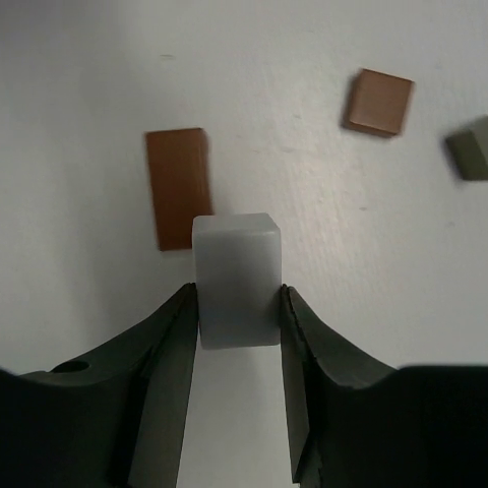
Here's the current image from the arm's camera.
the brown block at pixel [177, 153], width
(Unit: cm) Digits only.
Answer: 2.7
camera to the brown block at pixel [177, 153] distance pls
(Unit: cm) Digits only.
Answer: 19.5
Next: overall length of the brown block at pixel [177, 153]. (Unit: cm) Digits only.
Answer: 5.8
